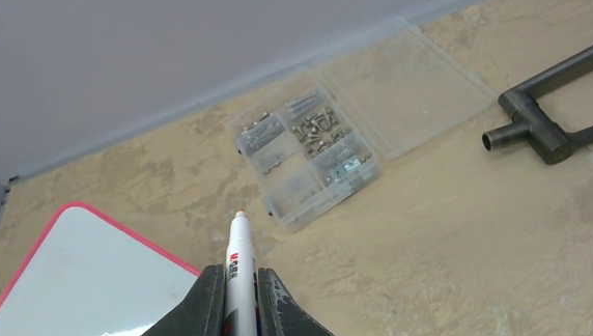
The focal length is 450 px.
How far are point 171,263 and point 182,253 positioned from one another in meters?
0.149

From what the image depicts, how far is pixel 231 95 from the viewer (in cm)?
72.5

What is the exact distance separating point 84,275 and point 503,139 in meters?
0.441

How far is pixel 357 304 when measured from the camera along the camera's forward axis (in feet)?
1.512

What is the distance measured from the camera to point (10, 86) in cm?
71.2

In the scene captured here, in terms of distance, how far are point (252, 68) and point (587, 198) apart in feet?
1.543

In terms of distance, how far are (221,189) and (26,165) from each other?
0.531 meters

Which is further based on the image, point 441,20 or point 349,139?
point 441,20

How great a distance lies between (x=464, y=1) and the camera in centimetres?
61.7

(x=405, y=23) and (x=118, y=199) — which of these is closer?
(x=405, y=23)

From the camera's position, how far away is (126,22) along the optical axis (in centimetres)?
62.8

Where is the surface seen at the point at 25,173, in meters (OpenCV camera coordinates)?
(-0.578, 0.011, 0.902)

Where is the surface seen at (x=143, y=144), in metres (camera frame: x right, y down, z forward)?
(-0.264, -0.040, 0.757)

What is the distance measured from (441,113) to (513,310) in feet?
0.760

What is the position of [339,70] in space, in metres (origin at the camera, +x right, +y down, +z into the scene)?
(0.057, -0.134, 0.646)

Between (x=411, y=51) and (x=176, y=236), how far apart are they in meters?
0.398

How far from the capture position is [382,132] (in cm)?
55.8

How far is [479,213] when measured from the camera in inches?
18.17

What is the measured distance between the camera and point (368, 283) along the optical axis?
1.535 ft

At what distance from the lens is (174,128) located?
74.2 centimetres

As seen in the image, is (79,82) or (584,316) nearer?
(584,316)

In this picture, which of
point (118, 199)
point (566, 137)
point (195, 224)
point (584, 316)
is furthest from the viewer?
point (118, 199)

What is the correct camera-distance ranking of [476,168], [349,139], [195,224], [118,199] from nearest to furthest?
[476,168] → [349,139] → [195,224] → [118,199]
